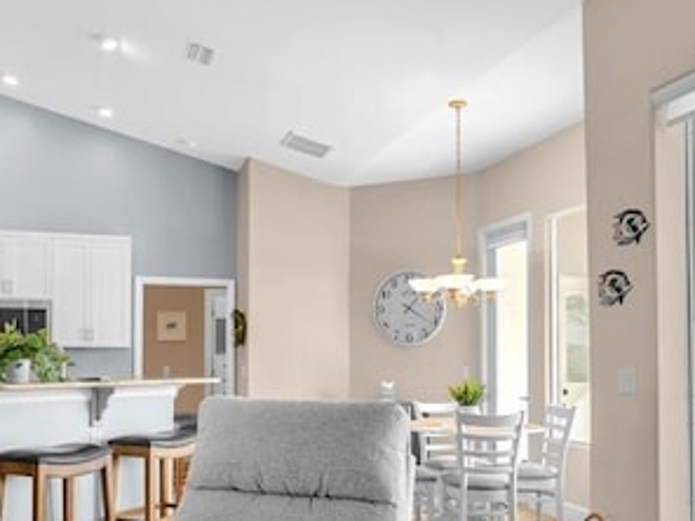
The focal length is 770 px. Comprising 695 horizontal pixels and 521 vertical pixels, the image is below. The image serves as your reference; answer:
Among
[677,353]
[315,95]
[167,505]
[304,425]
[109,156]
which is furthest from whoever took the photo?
[109,156]

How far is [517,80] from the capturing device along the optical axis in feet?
15.9

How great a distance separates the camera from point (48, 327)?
20.8 ft

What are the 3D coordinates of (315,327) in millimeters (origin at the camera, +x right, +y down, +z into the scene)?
(-295, 624, 6991)

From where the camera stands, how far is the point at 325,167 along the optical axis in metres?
6.77

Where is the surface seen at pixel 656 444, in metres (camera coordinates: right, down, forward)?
(1.29, 0.78, 3.21)

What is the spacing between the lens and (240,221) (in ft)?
23.3

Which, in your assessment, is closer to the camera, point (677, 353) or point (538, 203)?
point (677, 353)

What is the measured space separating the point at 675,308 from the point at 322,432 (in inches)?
76.9

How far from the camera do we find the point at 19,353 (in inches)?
137

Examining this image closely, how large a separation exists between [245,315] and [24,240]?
6.36 ft

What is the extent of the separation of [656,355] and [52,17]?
383 centimetres

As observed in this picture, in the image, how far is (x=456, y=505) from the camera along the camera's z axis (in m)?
4.89

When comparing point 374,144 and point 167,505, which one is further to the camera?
point 374,144

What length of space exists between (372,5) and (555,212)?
2.52 meters

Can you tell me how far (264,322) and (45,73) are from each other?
103 inches

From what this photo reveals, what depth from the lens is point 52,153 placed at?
6.60 m

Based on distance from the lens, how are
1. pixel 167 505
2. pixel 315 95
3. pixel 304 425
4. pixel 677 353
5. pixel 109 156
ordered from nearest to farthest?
pixel 304 425 < pixel 677 353 < pixel 167 505 < pixel 315 95 < pixel 109 156

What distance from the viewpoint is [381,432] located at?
78.4 inches

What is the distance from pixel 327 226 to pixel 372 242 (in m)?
0.44

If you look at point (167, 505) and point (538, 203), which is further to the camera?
point (538, 203)

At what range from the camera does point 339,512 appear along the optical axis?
75.5 inches

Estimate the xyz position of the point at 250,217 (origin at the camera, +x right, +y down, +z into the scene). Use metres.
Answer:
(-0.86, -0.36, 6.77)
